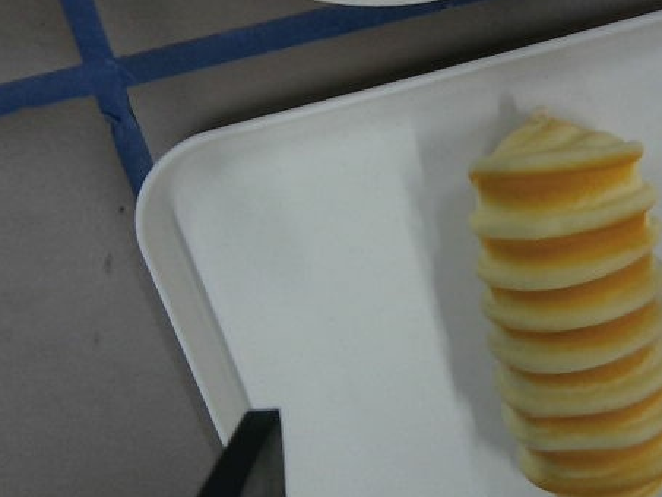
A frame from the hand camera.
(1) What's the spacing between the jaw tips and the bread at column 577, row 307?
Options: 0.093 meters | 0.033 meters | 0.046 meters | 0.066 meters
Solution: 0.066 meters
